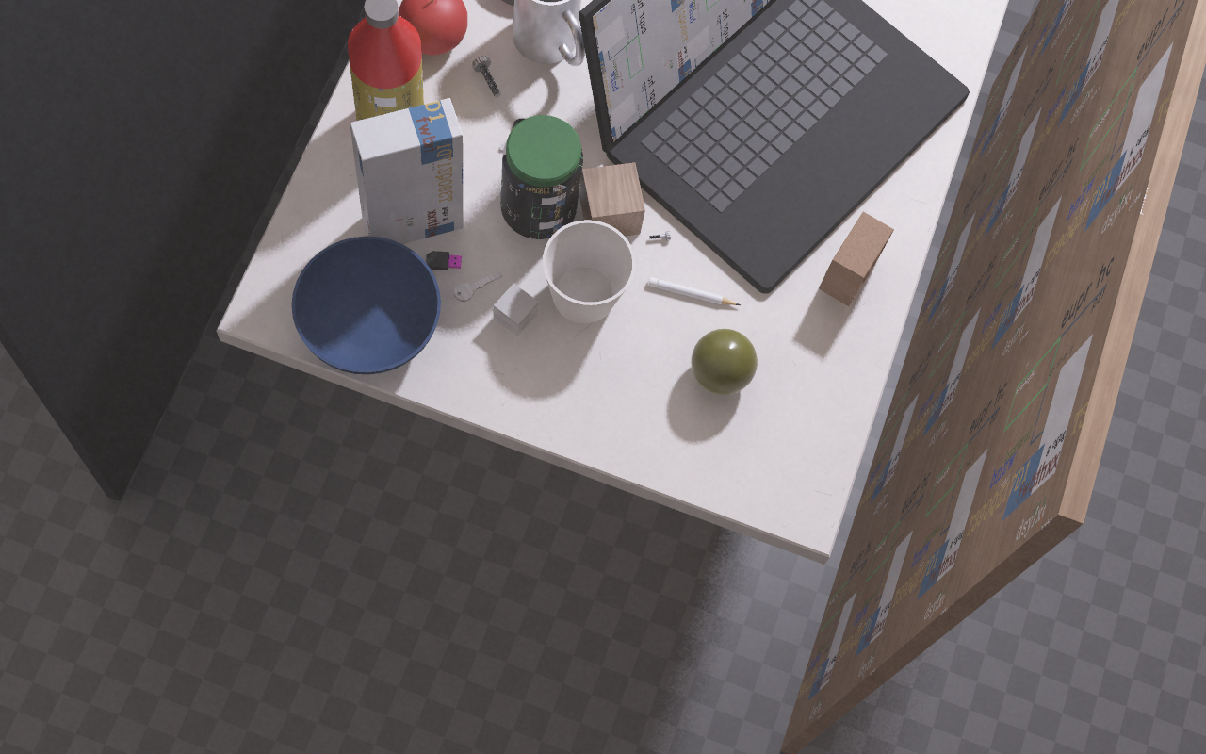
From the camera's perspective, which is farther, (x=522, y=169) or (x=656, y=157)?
(x=656, y=157)

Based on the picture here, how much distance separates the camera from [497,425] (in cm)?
161.2

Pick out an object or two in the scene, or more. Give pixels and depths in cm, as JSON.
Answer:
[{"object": "box", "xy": [855, 258], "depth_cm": 162.6}]

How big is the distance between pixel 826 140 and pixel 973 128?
3.744 feet

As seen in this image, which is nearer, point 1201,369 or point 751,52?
point 751,52

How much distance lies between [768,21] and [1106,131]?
1.207 ft

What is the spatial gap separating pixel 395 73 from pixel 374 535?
1055mm

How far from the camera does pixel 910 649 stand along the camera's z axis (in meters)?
1.734

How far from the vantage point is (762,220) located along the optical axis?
1697 millimetres

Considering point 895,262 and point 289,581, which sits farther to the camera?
point 289,581

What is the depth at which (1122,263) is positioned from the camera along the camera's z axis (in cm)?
137.2

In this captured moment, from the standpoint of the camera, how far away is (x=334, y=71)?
274.4 cm

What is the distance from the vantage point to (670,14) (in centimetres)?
164.8

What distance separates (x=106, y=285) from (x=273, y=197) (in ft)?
1.924

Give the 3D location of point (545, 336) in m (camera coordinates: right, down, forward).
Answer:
(-0.056, -0.039, 1.648)

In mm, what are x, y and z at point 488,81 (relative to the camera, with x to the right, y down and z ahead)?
(-117, -302, 1730)

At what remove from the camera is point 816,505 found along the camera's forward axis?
5.276 feet

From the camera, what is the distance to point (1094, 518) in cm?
257.1
